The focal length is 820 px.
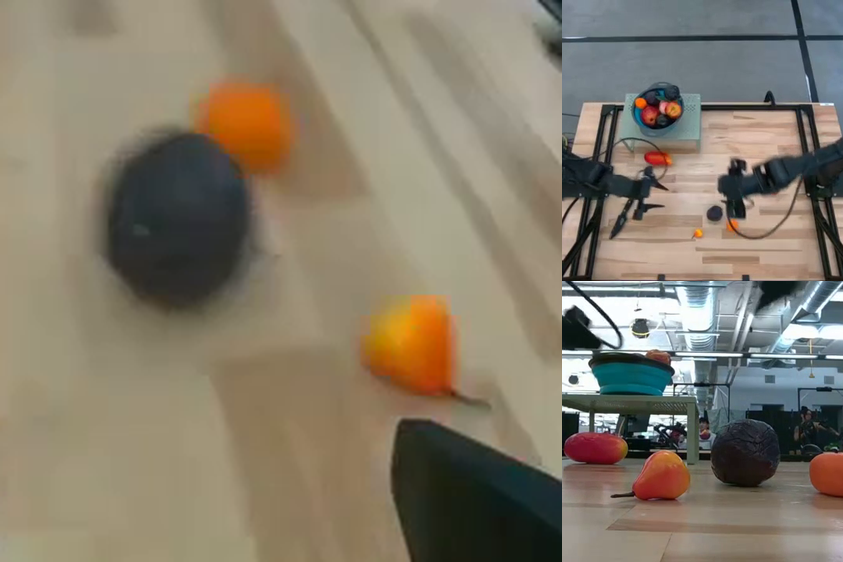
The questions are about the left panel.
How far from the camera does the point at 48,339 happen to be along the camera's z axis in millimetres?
302

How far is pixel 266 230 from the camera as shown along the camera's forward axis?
0.351m

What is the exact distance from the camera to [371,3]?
478 millimetres

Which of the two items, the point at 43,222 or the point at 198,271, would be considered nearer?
the point at 198,271

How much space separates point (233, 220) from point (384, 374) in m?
0.076

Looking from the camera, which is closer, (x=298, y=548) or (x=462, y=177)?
(x=298, y=548)

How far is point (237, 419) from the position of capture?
0.286 m

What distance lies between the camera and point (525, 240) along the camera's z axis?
0.356 metres

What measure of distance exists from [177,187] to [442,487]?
207mm

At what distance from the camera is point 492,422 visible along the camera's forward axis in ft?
0.968

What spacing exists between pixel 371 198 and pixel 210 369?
11.6 cm

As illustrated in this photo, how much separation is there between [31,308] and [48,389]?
4.0 centimetres

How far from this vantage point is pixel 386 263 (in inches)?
13.50

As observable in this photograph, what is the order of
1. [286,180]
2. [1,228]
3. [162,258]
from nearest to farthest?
[162,258], [1,228], [286,180]

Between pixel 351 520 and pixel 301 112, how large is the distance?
0.212m

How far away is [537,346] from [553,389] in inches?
0.75

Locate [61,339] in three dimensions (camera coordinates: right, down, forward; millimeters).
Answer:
(-84, 22, 303)

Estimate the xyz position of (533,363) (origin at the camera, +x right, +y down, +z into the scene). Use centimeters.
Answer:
(8.9, 3.0, 31.4)

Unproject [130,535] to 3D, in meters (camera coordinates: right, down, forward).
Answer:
(-0.048, 0.081, 0.253)

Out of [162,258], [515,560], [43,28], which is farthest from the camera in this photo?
[43,28]

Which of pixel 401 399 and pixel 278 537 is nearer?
pixel 278 537

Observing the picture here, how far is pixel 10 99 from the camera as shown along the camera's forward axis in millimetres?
402

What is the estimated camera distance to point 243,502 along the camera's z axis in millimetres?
265
